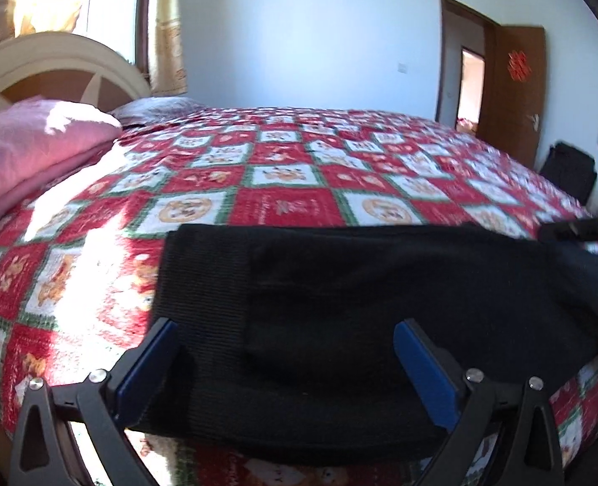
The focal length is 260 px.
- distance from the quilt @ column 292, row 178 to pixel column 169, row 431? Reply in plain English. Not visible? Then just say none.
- Around 27.7 cm.
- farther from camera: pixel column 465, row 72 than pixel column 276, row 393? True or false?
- true
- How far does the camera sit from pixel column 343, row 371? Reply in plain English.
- The camera is 10.4 cm from pixel column 343, row 371.
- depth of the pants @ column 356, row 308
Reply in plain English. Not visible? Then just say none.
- About 13.3 cm.
